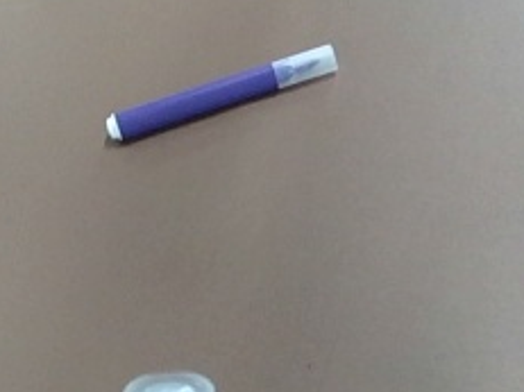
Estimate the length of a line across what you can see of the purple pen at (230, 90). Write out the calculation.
Actual span ≈ 13.2 cm
Endpoints: (107, 132), (333, 56)
Span in pixels = sqrt((333 - 107)^2 + (132 - 56)^2) = 238 px
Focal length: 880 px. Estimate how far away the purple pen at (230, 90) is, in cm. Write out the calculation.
Distance from the camera = focal length * actual span / span in pixels = 880 * 13.2 / 238 = 48.8 cm
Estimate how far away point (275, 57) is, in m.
0.512
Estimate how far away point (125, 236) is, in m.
0.443
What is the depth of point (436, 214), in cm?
41.9
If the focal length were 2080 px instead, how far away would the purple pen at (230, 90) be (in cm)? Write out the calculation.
Distance from the camera = focal length * actual span / span in pixels = 2080 * 13.2 / 238 = 115.4 cm
